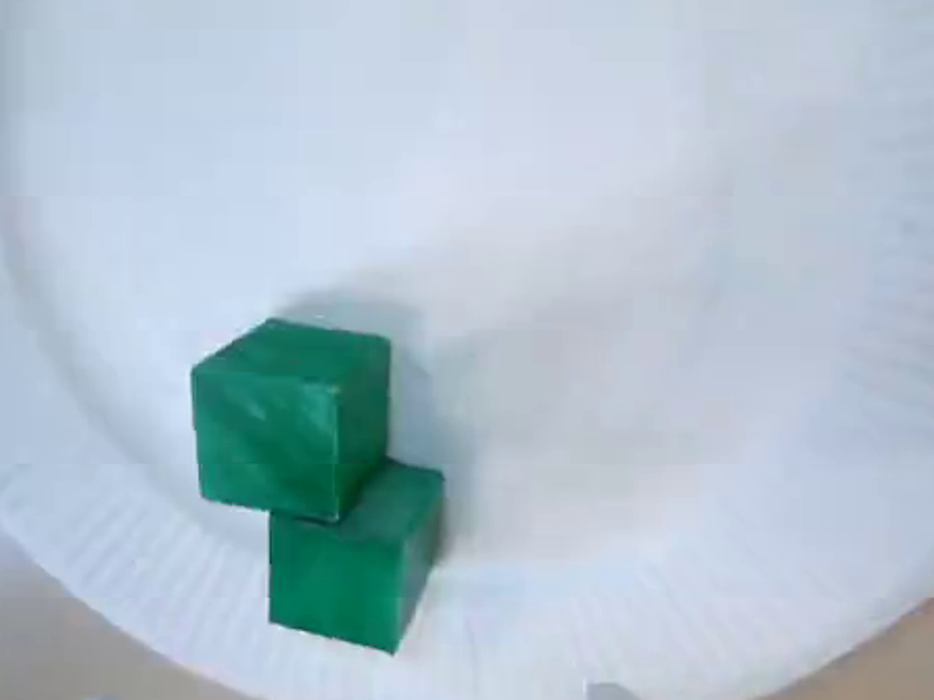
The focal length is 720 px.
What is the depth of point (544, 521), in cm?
14.3
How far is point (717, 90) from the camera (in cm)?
10.9
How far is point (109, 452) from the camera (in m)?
0.16
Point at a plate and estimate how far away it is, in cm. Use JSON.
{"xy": [724, 203], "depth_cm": 11.5}
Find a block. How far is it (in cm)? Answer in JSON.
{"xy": [291, 398], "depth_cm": 11.6}
